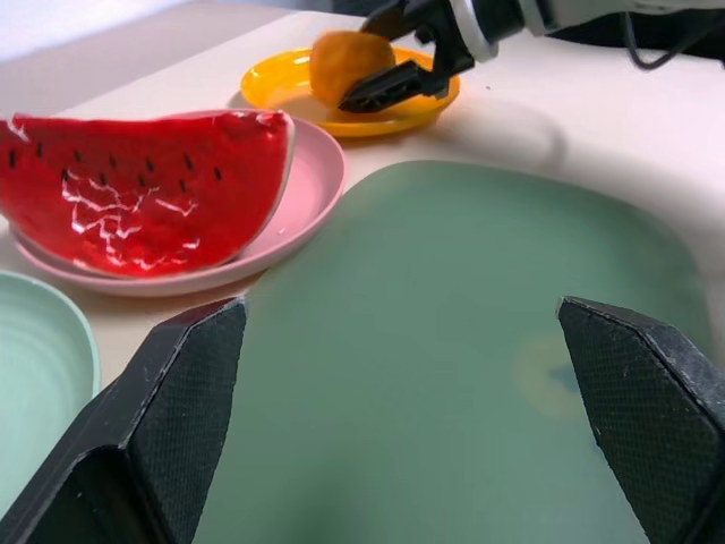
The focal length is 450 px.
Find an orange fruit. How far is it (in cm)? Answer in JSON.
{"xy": [346, 56], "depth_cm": 34.9}
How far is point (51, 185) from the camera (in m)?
0.22
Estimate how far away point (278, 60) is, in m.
0.44
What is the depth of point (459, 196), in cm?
29.6
